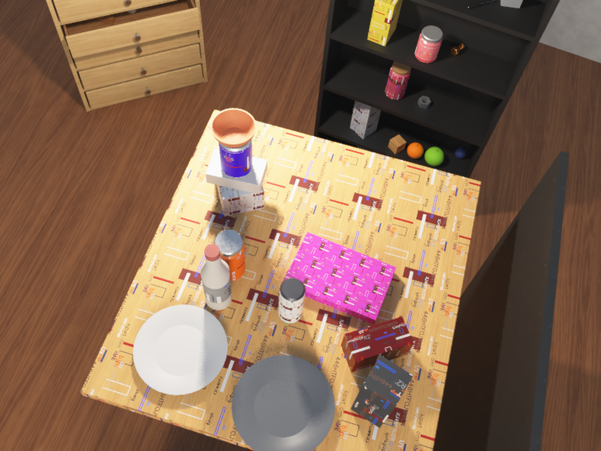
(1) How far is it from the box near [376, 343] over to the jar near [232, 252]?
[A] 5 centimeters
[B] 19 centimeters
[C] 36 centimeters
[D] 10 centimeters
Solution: [C]
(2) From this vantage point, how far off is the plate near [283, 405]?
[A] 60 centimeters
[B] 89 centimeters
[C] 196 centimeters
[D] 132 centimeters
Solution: [D]
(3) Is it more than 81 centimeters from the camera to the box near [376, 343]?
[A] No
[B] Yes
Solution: [B]
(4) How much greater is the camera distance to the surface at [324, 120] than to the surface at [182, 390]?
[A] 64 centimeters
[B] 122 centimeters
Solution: [B]
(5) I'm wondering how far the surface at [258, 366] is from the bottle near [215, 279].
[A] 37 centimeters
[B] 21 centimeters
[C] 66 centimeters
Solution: [B]
